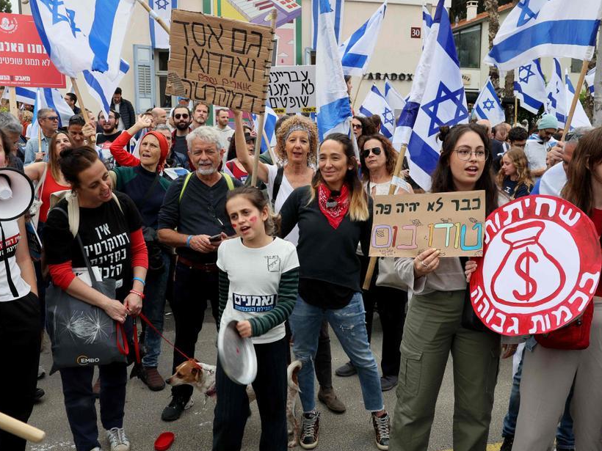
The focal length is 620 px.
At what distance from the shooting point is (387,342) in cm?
516

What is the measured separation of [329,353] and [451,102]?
2.07 m

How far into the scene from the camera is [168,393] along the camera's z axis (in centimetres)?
489

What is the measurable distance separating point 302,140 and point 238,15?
9769 mm

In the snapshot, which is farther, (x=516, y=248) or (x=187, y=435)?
(x=187, y=435)

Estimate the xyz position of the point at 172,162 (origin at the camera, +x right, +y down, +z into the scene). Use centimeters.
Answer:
(-148, -72, 727)

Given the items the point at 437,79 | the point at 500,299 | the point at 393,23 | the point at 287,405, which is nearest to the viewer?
the point at 500,299

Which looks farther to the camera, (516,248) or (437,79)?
(437,79)

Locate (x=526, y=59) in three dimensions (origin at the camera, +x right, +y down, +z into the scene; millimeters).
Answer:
(1810, -1329, 4923)

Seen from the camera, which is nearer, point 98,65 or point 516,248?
point 516,248

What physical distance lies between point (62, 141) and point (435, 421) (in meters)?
4.07

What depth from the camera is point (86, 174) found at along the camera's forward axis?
3522 millimetres

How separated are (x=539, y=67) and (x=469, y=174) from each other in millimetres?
8039

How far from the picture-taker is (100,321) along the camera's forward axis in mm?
3610

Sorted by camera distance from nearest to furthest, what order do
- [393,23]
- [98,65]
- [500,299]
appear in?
[500,299] < [98,65] < [393,23]

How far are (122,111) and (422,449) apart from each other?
9766 millimetres

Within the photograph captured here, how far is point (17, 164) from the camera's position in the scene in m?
5.31

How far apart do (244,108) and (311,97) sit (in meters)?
2.09

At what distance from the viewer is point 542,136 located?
945cm

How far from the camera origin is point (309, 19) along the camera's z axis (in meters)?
20.3

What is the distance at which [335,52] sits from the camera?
5056 millimetres

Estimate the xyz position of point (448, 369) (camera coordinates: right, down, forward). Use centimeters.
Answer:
(132, 129, 547)

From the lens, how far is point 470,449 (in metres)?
3.14
